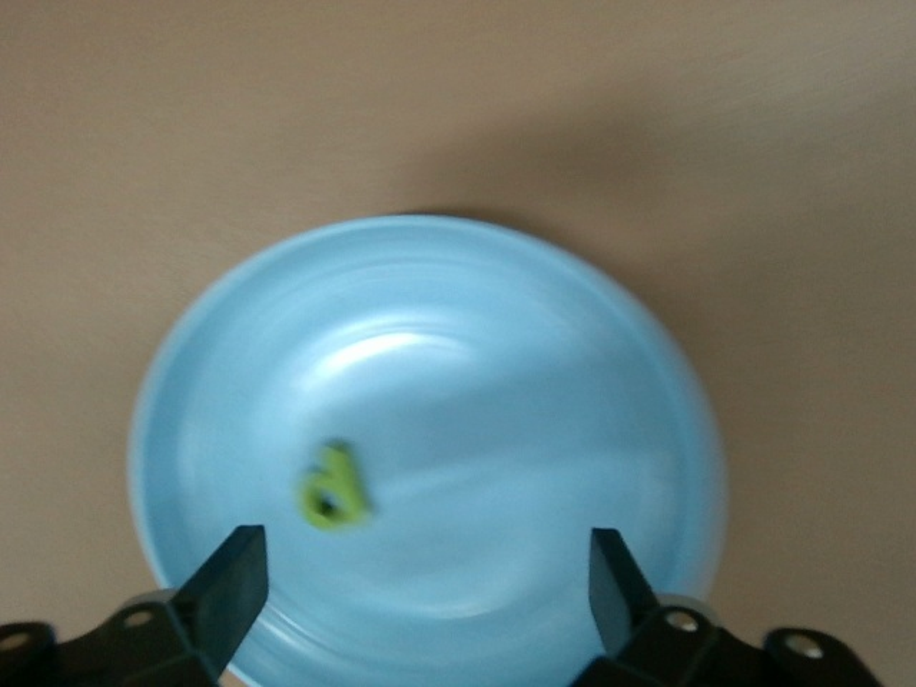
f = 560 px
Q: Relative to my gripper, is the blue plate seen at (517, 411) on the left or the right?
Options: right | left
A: right
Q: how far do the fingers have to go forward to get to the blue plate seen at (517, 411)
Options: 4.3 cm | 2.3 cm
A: 4.3 cm
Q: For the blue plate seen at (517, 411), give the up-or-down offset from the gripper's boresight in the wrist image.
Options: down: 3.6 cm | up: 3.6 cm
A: up: 3.6 cm
